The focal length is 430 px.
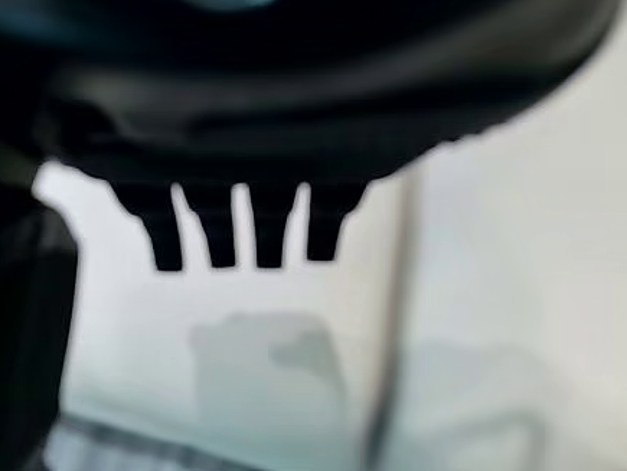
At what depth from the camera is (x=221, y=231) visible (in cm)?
11.4

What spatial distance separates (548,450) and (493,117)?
18.0 centimetres

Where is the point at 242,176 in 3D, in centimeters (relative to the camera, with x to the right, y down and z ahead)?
(-1.2, -1.0, 7.4)

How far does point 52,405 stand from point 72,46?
0.081 meters

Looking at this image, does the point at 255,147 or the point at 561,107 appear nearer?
the point at 255,147

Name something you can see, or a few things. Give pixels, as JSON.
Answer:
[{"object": "sofa seat", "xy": [557, 277]}]

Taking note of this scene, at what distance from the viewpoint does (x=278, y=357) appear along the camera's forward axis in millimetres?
222

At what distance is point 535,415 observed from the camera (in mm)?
191

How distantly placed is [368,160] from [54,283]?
0.207ft

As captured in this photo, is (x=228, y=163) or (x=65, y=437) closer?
(x=228, y=163)

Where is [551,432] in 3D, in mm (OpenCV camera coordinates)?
(100, 84, 188)

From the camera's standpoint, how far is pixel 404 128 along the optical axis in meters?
0.065

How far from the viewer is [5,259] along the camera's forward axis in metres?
0.067

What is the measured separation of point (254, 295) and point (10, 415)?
0.153 meters

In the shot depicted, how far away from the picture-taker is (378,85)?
5.6 centimetres

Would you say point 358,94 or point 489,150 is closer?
point 358,94

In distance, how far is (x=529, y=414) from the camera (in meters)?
0.191

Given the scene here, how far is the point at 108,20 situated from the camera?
45mm
